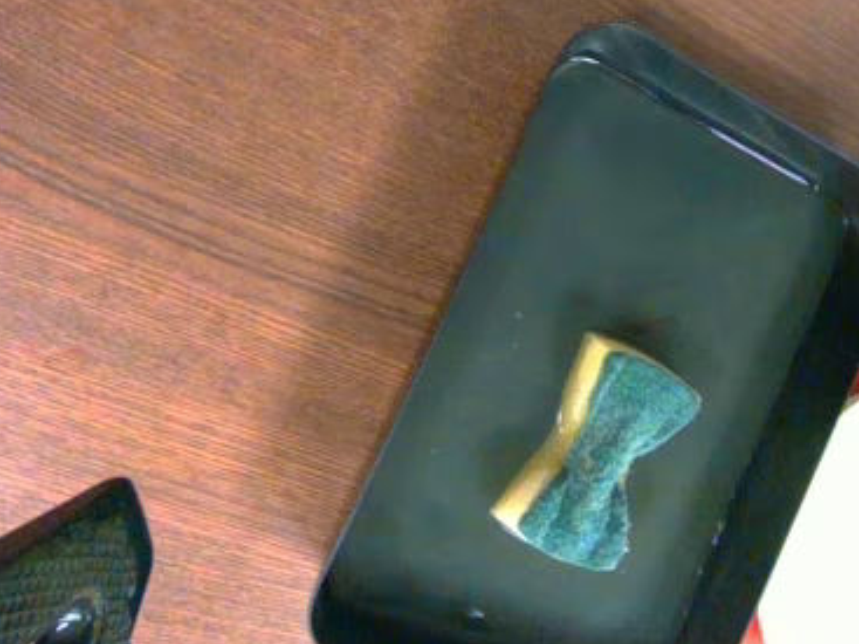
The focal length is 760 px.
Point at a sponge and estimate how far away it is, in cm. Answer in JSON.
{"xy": [600, 455], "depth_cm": 32.2}
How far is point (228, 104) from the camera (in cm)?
29.7
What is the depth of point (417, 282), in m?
0.323
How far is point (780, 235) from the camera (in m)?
0.368
